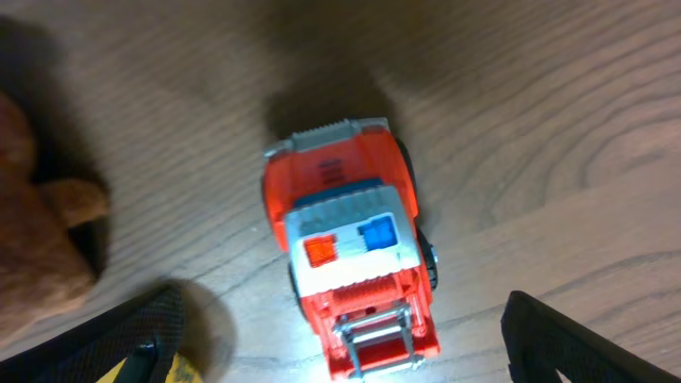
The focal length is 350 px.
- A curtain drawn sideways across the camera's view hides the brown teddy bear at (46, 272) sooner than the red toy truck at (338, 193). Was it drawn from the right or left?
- left
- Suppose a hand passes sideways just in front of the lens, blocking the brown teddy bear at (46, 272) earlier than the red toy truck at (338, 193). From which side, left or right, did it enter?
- left
